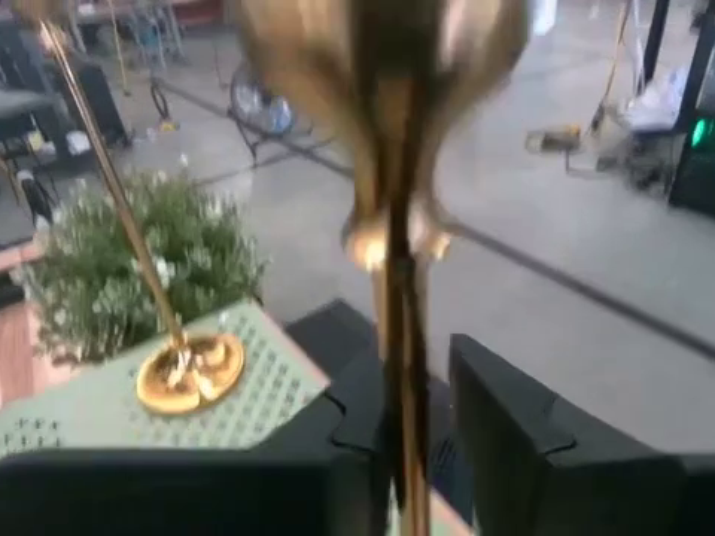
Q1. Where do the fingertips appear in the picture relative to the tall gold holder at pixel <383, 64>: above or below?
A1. below

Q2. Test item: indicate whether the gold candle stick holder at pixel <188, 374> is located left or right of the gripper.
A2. left

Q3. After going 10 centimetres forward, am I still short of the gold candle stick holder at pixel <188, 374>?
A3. yes

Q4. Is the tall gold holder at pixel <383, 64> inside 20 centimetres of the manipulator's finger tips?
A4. yes

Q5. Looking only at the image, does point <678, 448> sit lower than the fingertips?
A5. yes

